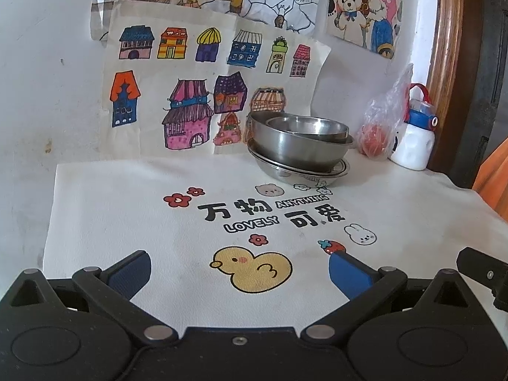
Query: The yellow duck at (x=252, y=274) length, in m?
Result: 0.071 m
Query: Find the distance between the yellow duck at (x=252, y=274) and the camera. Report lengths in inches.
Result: 9.1 in
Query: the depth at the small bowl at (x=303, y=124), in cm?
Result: 44.9 cm
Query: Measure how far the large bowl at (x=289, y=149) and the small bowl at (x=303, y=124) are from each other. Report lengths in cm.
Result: 11.3 cm
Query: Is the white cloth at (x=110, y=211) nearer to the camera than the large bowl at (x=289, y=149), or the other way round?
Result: the white cloth
